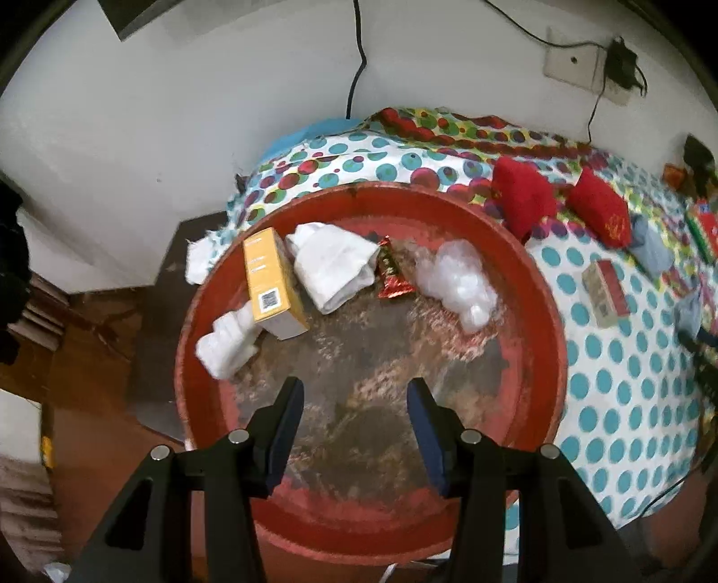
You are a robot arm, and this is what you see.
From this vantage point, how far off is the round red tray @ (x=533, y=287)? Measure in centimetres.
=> 18.7 cm
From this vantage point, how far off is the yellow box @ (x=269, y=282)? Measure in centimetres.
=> 20.8 cm
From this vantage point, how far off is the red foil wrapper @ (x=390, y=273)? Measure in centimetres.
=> 22.7 cm
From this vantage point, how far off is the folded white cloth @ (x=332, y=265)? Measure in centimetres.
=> 21.9 cm
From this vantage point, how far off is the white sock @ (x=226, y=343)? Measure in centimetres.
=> 20.6 cm
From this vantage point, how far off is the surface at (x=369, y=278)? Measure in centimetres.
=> 23.1 cm
